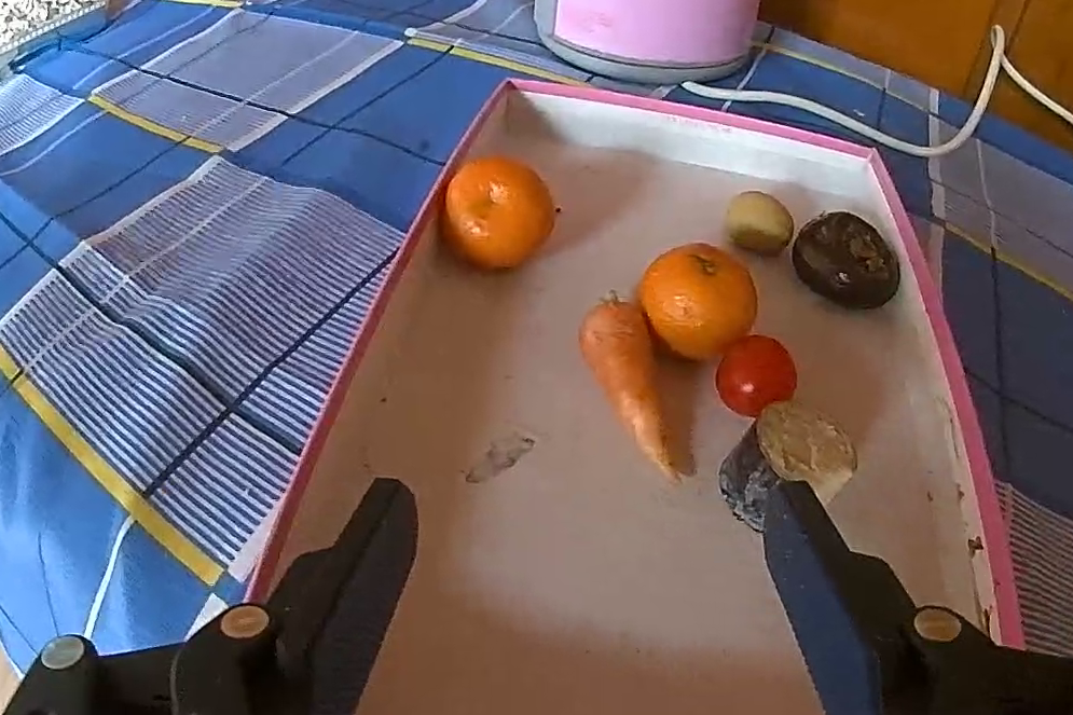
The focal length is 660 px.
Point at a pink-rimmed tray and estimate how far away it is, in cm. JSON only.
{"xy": [590, 698], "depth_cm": 14.5}
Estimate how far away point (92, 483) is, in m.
0.163
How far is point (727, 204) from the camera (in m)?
0.298
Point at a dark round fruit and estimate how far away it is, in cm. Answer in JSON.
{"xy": [841, 256], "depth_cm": 24.9}
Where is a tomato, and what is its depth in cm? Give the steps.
Pixel: (757, 372)
Edge pixels: (718, 393), (790, 355)
Apparent span = √((790 - 718)² + (393 - 355)²) = 81 px
Real span ≈ 2.6 cm
Distance from the camera = focal length × real span / apparent span = 660 × 2.6 / 81 = 21.2 cm
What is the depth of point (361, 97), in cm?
34.8
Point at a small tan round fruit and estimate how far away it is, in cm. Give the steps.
Pixel: (757, 221)
Edge pixels: (727, 210), (791, 236)
Apparent span = √((791 - 727)² + (236 - 210)²) = 69 px
Real span ≈ 2.9 cm
Distance from the camera = focal length × real span / apparent span = 660 × 2.9 / 69 = 27.7 cm
